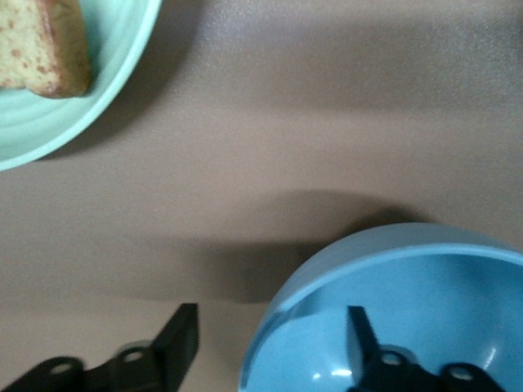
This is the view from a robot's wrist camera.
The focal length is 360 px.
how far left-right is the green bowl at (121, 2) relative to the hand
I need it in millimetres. Left 52 mm
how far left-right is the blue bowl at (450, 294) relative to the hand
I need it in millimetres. Right 87 mm
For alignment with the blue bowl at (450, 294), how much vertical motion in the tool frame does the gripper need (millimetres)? Up 13 mm
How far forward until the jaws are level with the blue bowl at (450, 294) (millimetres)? 13 mm
